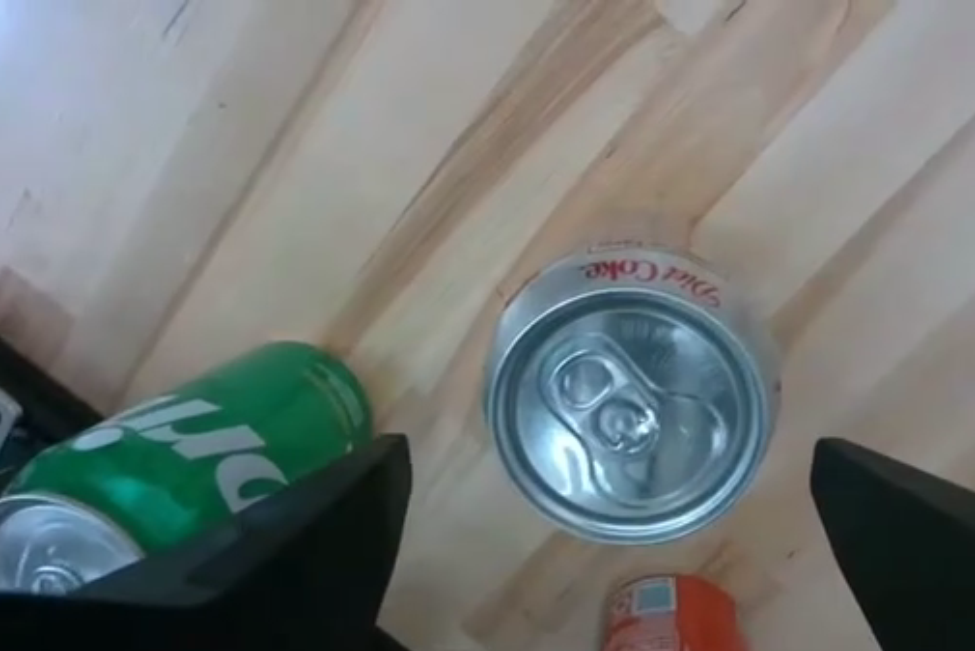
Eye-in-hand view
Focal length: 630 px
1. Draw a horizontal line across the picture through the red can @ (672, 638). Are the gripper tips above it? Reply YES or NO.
YES.
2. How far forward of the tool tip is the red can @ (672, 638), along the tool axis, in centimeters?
8.6 cm.
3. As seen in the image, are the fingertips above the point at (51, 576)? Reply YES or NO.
YES.
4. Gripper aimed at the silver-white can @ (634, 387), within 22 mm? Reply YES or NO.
YES.
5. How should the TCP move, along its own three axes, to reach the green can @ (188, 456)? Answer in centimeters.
Left 11.1 cm, down 3.0 cm, forward 5.4 cm.
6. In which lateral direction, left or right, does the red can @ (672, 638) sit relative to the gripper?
Right.
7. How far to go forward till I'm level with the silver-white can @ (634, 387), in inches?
0.6 in.
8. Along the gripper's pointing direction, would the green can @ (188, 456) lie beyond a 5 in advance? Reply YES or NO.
NO.
